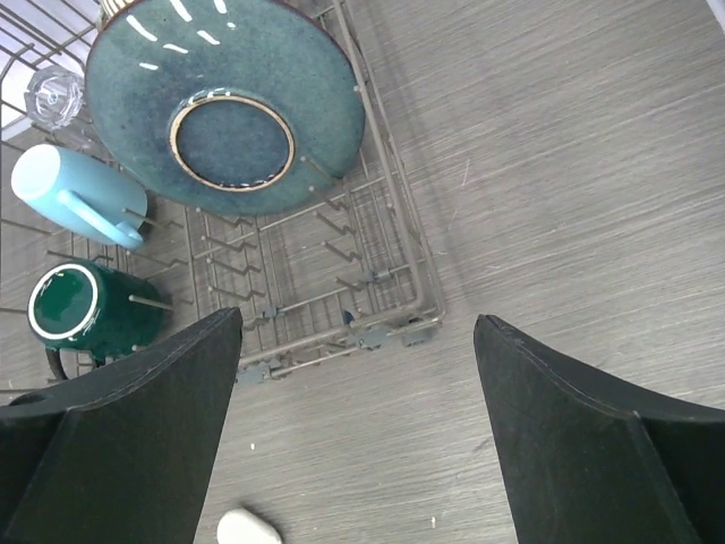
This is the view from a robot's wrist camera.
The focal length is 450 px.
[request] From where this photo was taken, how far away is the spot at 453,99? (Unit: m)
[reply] The camera is 0.434 m from the spot at 453,99.
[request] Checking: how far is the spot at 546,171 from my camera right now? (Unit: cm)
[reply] Approximately 39.3 cm.
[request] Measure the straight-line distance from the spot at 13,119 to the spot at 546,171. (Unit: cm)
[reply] ~73.6 cm
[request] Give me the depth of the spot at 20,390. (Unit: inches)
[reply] It's roughly 20.0 in from the lens.
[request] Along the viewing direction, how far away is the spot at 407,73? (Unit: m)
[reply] It's about 0.457 m away.
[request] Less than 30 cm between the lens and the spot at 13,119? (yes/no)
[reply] No
